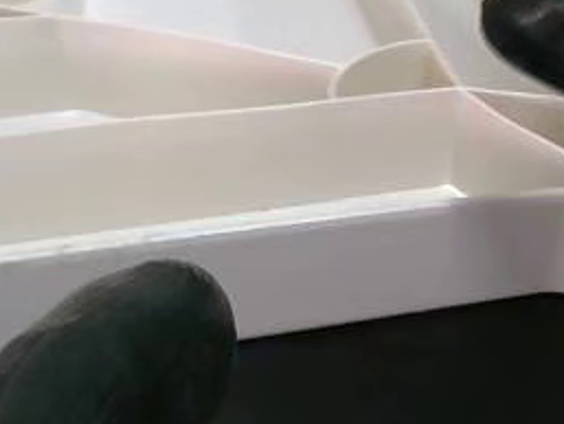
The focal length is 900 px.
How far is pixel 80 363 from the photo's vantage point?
74 millimetres

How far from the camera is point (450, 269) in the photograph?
213 millimetres

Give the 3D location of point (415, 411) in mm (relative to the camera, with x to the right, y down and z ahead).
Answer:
(31, 46, 203)

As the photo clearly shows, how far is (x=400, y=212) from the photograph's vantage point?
0.202 meters

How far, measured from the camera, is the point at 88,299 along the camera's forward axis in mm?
89

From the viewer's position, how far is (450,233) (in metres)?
0.207

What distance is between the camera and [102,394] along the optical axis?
0.075 meters

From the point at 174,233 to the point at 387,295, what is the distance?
5.4 centimetres

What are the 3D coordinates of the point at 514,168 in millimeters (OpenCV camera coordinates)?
(56, -11, 210)

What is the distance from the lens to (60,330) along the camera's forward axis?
3.14 inches

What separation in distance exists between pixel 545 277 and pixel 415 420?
52 millimetres

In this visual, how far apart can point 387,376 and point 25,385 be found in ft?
0.486

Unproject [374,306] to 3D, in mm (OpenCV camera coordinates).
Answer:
(23, 23, 215)

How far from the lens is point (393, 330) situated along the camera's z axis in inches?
8.60

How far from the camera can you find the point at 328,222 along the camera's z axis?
0.200 metres
